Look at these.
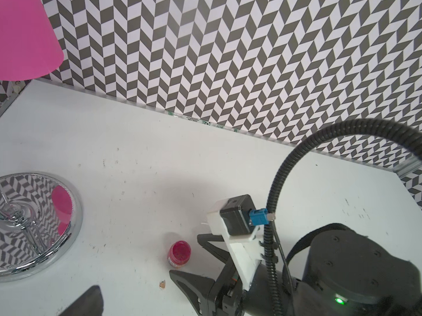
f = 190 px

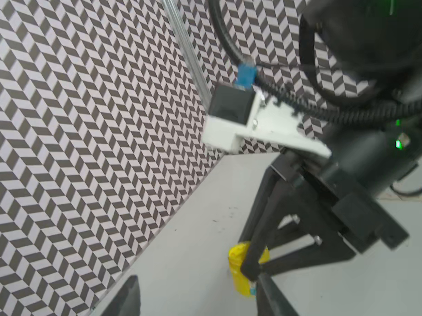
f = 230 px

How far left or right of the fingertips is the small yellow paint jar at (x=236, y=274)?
Looks like 4.2 cm right.
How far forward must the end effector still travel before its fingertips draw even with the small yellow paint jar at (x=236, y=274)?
7.0 cm.
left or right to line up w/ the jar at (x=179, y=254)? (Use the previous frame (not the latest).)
It's left for the jar at (x=179, y=254).
